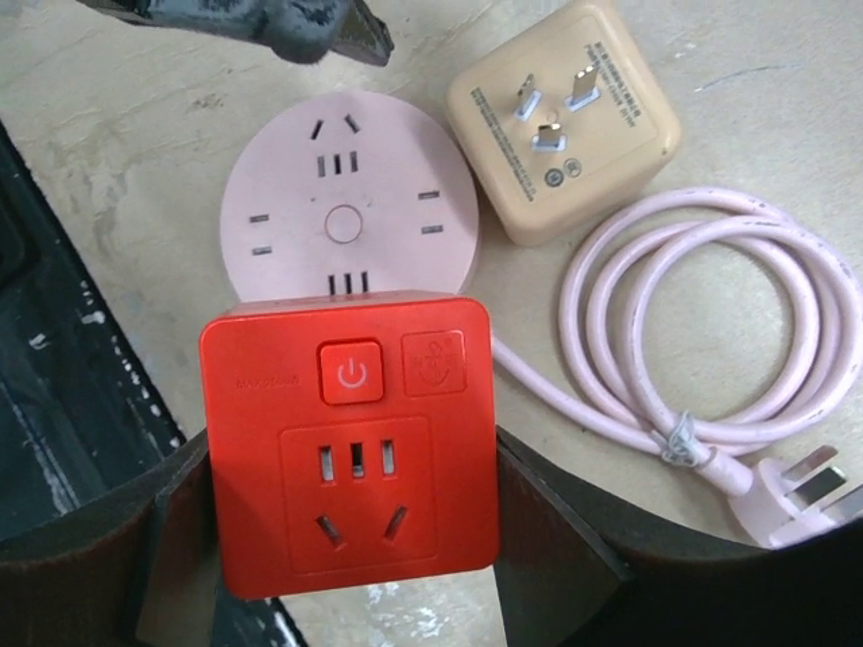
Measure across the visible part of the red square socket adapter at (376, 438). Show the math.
Real span ≈ 5.8 cm
Edges: (211, 454), (495, 428)
Span in pixels = √((495 − 211)² + (454 − 428)²) = 285 px
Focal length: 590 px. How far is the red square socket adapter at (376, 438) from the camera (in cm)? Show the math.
Distance = focal length × real span / span in pixels = 590 × 5.8 / 285 = 12.0 cm
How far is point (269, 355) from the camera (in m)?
0.122
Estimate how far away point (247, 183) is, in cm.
22.6
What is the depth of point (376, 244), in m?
0.218
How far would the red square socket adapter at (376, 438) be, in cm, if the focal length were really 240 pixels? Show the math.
Distance = focal length × real span / span in pixels = 240 × 5.8 / 285 = 4.9 cm
